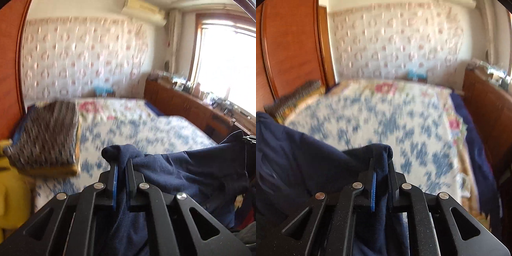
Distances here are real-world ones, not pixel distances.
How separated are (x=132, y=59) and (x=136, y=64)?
0.427 ft

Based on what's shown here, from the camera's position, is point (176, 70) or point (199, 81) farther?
point (176, 70)

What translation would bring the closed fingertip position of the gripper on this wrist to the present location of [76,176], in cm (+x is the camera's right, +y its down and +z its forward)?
(-11.2, 7.6, 11.9)

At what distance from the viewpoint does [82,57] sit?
1624 millimetres

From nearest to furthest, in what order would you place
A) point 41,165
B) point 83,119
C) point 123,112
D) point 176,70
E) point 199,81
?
point 41,165
point 83,119
point 123,112
point 199,81
point 176,70

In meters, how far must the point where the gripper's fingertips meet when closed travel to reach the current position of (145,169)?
0.042

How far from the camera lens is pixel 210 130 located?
1.250 metres

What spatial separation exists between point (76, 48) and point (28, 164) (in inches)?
77.90

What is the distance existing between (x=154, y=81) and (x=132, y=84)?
0.421 metres

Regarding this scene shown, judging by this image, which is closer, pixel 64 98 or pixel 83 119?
pixel 83 119

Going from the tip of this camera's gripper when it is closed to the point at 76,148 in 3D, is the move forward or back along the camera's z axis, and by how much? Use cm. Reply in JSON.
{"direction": "forward", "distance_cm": 12.8}

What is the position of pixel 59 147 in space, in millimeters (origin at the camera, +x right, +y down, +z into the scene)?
(-142, 40, 221)

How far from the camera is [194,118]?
1.449 metres

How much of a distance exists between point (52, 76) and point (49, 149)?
192.8cm

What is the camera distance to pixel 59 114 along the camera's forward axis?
335 millimetres

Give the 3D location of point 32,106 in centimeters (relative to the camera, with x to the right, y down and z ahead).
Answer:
(-104.5, -25.2, 101.4)

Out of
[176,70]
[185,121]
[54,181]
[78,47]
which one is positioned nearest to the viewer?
[54,181]

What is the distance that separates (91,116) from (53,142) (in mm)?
845

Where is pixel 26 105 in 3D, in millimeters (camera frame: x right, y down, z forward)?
(-1778, -420, 1560)

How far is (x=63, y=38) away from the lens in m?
1.296

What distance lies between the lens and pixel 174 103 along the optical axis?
1740mm

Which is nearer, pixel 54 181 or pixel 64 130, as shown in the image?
pixel 54 181

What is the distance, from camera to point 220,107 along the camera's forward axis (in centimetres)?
124.6

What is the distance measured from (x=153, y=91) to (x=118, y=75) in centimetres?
70.6

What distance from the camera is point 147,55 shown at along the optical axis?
2.029 metres

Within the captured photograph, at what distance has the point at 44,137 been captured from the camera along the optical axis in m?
0.245

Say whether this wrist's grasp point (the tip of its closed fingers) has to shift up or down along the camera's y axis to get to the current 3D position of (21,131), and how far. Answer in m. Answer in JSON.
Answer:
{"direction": "up", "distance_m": 0.031}
